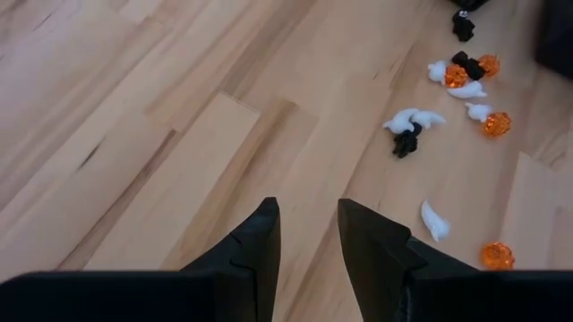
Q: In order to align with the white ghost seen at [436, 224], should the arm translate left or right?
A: right
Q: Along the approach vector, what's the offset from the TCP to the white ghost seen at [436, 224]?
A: about 10.8 centimetres
